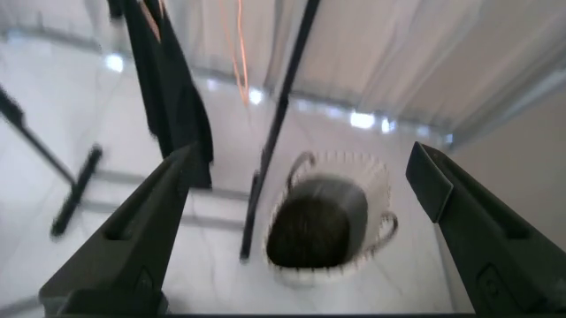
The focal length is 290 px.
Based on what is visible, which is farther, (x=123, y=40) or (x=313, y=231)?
(x=123, y=40)

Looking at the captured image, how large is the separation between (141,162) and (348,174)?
888mm

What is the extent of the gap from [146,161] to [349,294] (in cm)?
104.1

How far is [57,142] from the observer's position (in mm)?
1223

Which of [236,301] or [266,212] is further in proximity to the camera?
[266,212]

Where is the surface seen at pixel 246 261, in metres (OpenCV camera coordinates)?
(-0.134, 0.416, 1.160)

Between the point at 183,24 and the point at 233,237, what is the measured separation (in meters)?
1.039

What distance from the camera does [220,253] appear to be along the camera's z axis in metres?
1.154

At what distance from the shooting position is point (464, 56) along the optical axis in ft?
4.519

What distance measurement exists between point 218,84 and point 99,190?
0.783 meters

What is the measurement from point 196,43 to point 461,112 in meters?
1.520

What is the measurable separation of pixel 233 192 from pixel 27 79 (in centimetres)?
110.3

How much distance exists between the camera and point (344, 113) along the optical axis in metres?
1.655

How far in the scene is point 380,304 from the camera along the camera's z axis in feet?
3.873

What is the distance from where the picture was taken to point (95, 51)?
1490 millimetres

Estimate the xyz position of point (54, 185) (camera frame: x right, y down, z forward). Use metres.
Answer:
(-0.901, 0.108, 1.138)

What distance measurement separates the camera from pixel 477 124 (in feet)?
5.169

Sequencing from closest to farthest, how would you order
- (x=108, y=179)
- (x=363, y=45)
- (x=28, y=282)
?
(x=28, y=282) → (x=108, y=179) → (x=363, y=45)

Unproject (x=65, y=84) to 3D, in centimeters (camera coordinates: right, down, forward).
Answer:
(-102.3, -35.4, 136.2)

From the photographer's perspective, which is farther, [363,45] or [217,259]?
[363,45]

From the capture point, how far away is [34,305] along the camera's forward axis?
0.930 metres

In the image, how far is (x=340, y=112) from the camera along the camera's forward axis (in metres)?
1.651

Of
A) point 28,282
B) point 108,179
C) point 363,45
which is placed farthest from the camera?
point 363,45
